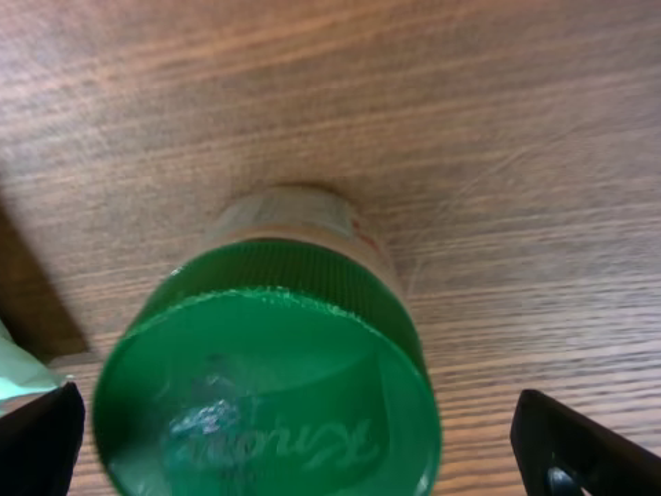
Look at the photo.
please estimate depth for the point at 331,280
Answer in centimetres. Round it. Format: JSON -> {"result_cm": 9}
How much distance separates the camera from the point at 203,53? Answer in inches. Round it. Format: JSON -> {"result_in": 5}
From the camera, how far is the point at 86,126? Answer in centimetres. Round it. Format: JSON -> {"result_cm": 14}
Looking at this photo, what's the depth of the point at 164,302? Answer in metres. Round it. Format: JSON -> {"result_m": 0.08}
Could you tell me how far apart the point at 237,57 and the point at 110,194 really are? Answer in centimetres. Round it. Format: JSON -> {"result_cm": 6}
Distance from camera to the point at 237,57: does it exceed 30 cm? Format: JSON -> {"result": false}
